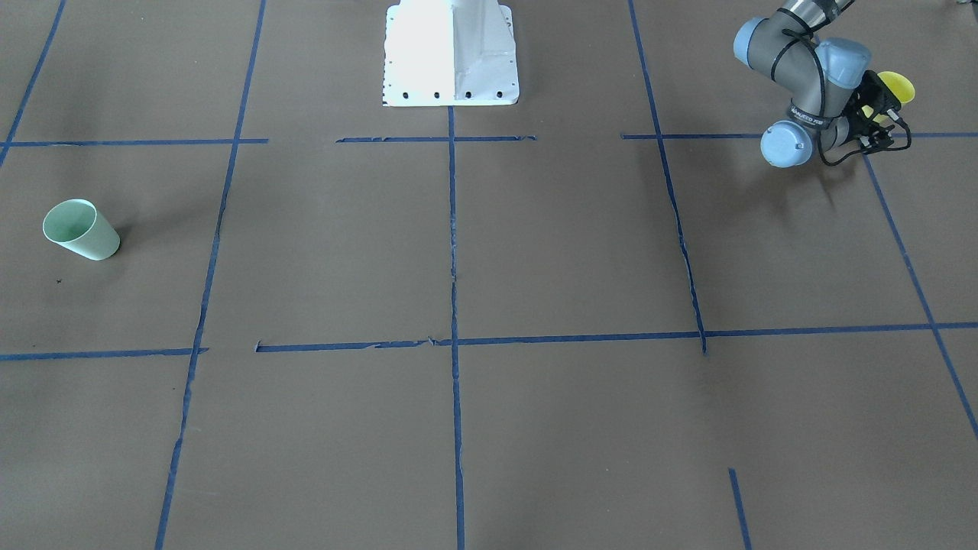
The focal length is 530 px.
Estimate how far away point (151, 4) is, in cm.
110.3
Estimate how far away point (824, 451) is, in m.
0.789
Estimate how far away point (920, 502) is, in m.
0.770
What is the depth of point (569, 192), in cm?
96.1
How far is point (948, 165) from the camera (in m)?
1.024
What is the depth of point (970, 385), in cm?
84.3
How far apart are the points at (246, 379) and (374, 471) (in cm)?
24.3
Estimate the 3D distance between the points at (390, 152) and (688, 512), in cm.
77.1
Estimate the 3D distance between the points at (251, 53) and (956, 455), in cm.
140.9
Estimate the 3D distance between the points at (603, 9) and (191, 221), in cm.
94.5
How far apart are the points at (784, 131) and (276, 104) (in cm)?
90.2
